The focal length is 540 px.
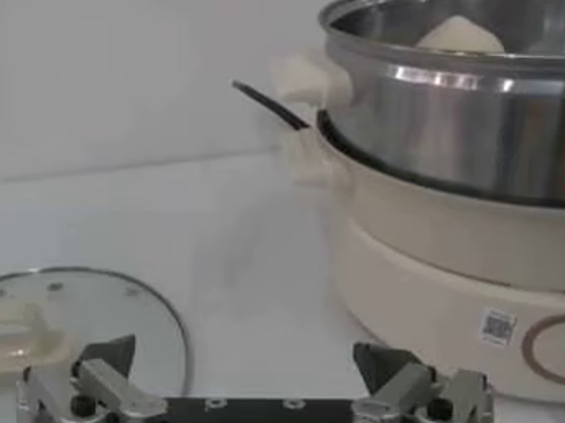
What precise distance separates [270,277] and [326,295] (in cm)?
5.3

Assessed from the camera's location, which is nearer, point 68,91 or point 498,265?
point 498,265

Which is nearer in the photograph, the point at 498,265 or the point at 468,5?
the point at 498,265

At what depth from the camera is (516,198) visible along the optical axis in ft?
0.890

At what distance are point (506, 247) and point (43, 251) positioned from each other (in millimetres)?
419

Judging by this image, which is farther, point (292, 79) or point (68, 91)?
point (68, 91)

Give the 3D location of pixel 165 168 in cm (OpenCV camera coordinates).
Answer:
(-14.8, -5.4, 67.1)

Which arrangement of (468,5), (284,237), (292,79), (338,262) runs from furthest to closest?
(284,237) > (468,5) > (338,262) > (292,79)

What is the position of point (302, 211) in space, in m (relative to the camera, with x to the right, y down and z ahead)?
(0.018, 0.000, 0.563)

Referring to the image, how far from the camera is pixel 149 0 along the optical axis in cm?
59.7

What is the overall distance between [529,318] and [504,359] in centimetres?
3.3

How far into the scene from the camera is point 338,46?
1.023 feet

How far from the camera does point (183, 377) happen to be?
365mm

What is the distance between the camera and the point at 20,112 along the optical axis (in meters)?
0.629

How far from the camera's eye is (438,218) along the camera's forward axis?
298 mm

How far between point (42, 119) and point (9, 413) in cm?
40.5

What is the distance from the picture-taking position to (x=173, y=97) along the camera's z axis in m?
0.654

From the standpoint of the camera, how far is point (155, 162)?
0.685m

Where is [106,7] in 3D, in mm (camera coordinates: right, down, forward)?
(-199, -230, 593)

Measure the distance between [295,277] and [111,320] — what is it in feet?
0.517

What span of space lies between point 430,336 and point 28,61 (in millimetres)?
531

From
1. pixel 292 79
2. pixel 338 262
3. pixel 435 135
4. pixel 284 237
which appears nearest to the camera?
pixel 435 135

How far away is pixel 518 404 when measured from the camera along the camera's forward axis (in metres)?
0.338
